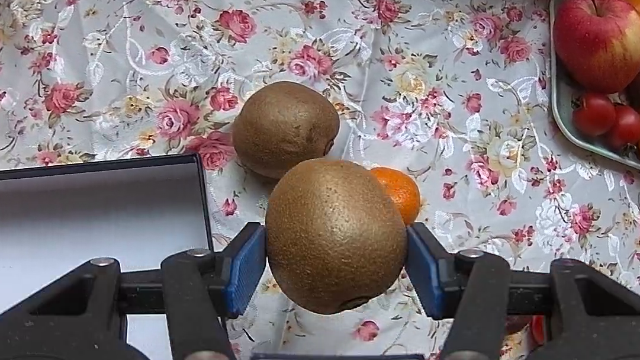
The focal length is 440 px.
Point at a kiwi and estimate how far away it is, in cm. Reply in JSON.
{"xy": [335, 234], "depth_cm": 12.2}
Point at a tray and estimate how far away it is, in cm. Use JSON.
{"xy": [563, 87], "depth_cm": 30.6}
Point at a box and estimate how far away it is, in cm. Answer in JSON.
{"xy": [60, 209], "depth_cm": 20.9}
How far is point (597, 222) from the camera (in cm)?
27.8
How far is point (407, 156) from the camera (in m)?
0.27
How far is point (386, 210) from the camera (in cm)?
13.2
